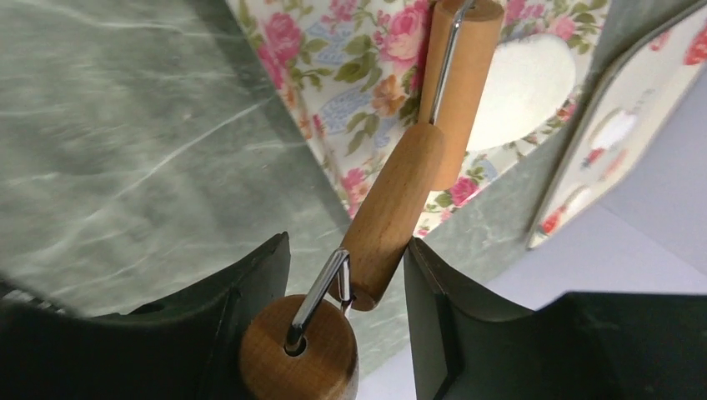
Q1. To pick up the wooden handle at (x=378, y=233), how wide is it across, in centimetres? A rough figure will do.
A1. About 2 cm.

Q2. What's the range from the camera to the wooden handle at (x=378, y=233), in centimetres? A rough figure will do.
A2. About 13 cm.

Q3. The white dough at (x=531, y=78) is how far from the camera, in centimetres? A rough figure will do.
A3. About 22 cm.

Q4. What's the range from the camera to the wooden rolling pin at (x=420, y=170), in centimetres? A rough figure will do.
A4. About 16 cm.

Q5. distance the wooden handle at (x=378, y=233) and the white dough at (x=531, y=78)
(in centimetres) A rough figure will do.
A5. About 16 cm.

